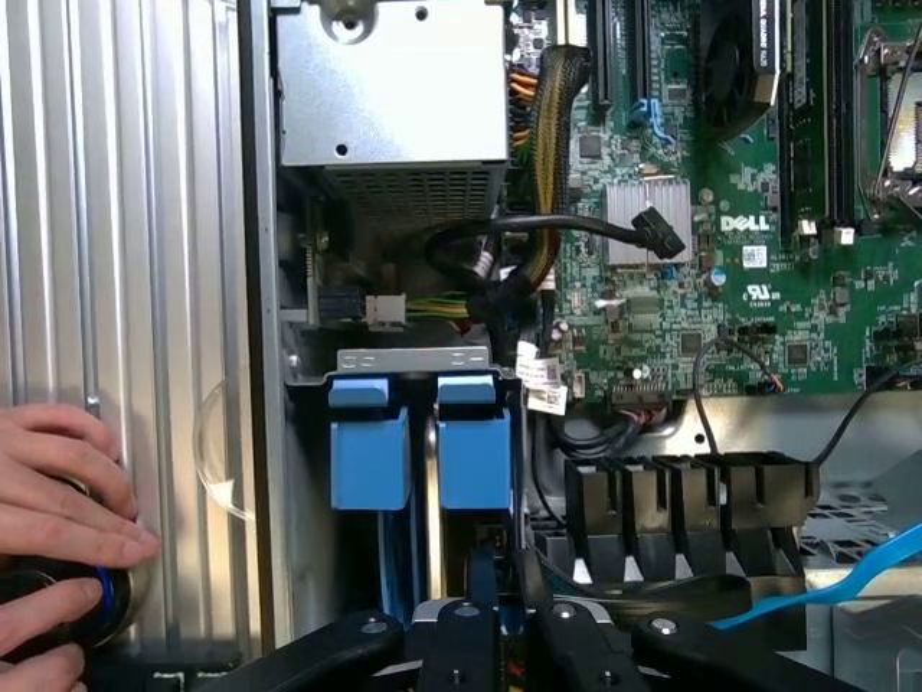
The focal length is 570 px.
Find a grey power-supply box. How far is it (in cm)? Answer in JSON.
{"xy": [391, 103], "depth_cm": 15.7}
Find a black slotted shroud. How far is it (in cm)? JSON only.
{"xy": [690, 506], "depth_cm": 23.3}
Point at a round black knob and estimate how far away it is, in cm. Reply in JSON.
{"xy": [118, 600], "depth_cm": 31.3}
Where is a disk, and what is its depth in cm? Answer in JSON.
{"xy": [476, 438], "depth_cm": 16.9}
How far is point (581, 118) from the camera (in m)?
0.305
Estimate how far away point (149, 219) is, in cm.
32.8
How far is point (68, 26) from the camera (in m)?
0.324
